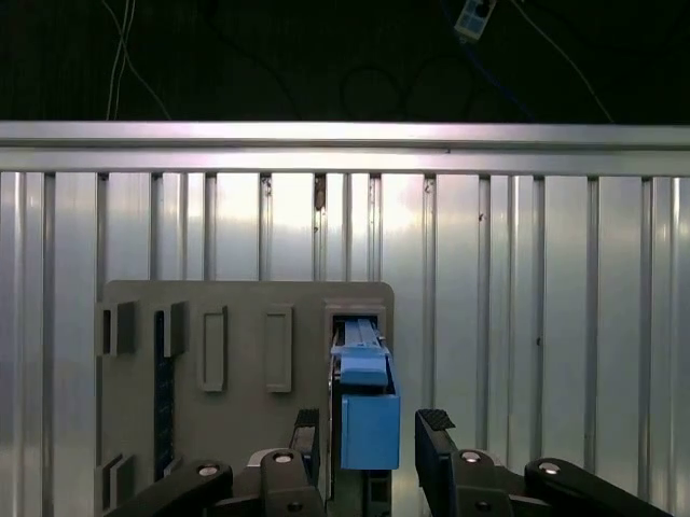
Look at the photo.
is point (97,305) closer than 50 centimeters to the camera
yes
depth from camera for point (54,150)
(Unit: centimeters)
31.4 centimeters
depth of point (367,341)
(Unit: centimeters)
20.0 centimeters
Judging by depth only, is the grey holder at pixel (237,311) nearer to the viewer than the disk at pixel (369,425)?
no
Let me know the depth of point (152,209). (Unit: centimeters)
31.5 centimeters
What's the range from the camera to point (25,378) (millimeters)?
313 millimeters
